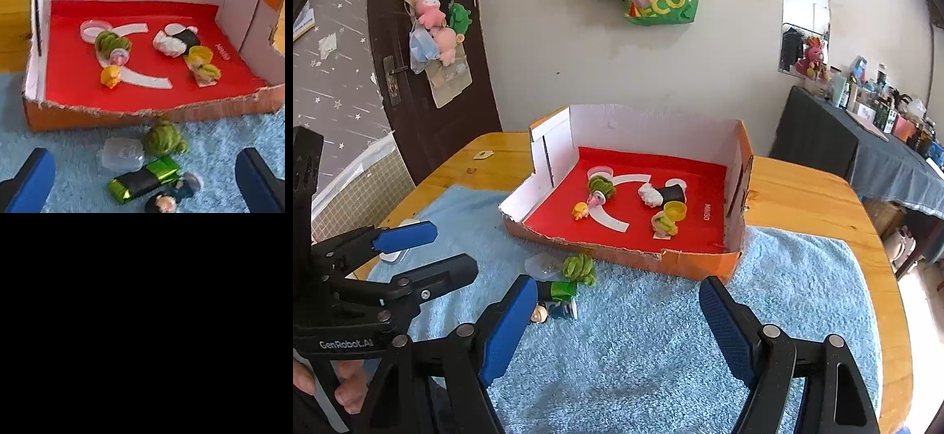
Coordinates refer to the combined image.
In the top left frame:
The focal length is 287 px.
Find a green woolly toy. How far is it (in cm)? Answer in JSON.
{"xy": [166, 139], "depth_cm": 23.5}
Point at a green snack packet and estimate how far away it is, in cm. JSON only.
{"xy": [144, 180], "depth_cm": 22.1}
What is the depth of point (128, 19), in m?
0.41
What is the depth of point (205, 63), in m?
0.33
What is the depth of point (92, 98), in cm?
28.4
